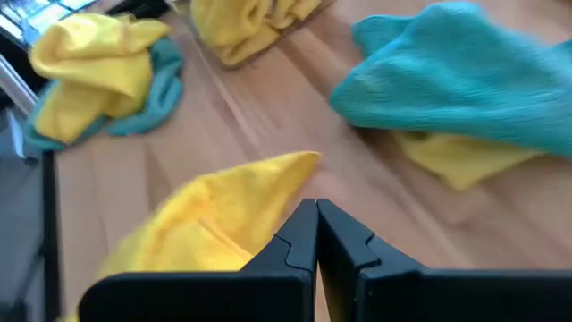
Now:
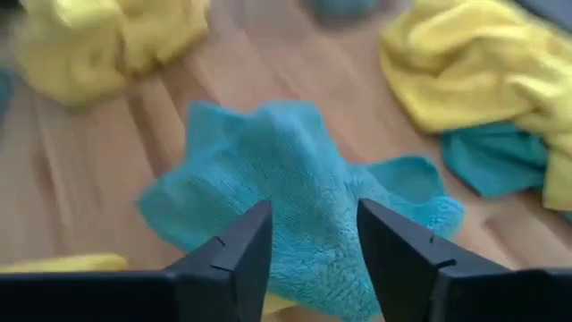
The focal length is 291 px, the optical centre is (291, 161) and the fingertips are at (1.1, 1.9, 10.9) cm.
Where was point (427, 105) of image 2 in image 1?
out of view
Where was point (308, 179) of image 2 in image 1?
[501, 42]
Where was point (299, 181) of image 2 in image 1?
[492, 45]
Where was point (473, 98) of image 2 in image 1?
out of view
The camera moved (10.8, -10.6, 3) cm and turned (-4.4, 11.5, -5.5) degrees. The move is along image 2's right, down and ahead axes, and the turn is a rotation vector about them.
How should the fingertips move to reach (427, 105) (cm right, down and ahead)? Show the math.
In image 1: out of view, so can't triangulate
Estimated depth ~ 26.4 cm
Right of the camera ~ 12.5 cm
Down from the camera ~ -5.1 cm
Offset = (right, down, depth) - fingertips = (12.5, -5.1, 26.4) - (1.1, 1.9, 10.9) = (11.4, -7.0, 15.5) cm
Is that point where the fingertips would close? no
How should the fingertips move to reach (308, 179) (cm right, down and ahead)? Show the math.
In image 1: (501, 42)
Lens distortion: small
Without the rotation = (501, 42) rotated by (4.4, -11.5, 5.5) degrees = (437, 47)
Disparity in y = 47 - 179 = -132 px
Pixels from centre = 47 - 161 = -114 px
Depth = (focal length * move down - pixels from centre * move ahead) / disparity = (291 * (-10.6) - (-114) * 3) / (-132) = (-3084.6 - (-342)) / (-132) = -2742.6 / (-132) = 20.8 cm
Right of the camera = (x - centre x) * depth / focal length = (308 - 291) * 20.8 / 291 = 1.2 cm
Down from the camera = (y - centre y) * depth / focal length = (179 - 161) * 20.8 / 291 = 1.3 cm
Offset = (right, down, depth) - fingertips = (1.2, 1.3, 20.8) - (1.1, 1.9, 10.9) = (0.1, -0.6, 9.9) cm
Is that point where the fingertips would close? no
